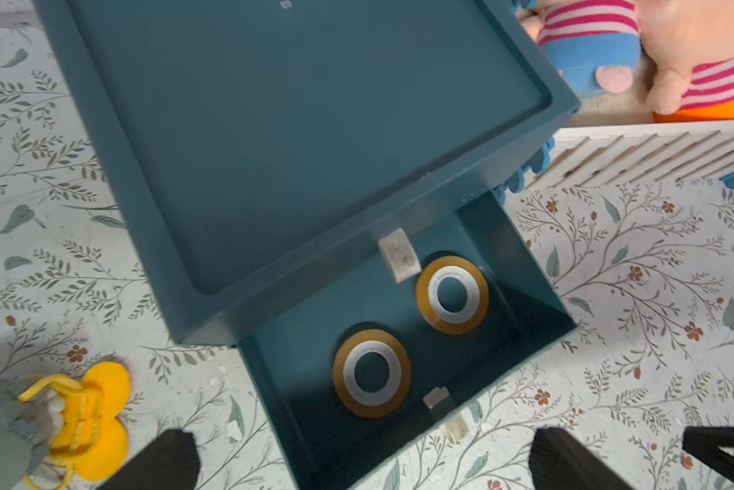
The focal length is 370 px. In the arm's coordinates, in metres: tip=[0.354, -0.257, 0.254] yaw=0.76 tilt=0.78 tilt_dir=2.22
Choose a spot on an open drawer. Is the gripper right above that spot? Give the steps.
Open drawer: at (292, 384)
Going straight down, the gripper lands at: (346, 395)
Error right in the image ≈ -0.037 m
Error up in the image ≈ 0.008 m
Image right, in the arm's axes = (cos(yaw), sin(yaw)) = (cos(0.76), sin(0.76)) = (0.725, 0.689)
Image up, in the arm's axes = (-sin(yaw), cos(yaw)) = (-0.689, 0.725)
Move = error right × image right + error up × image up = -0.037 × (0.725, 0.689) + 0.008 × (-0.689, 0.725) = (-0.032, -0.020) m
New position = tip + move = (0.354, -0.257) + (-0.032, -0.020) = (0.322, -0.277) m
Distance to move = √((-0.032)² + (-0.020)²) = 0.038 m
Lined up (within 0.02 m)? 0.038 ≥ 0.02, so no
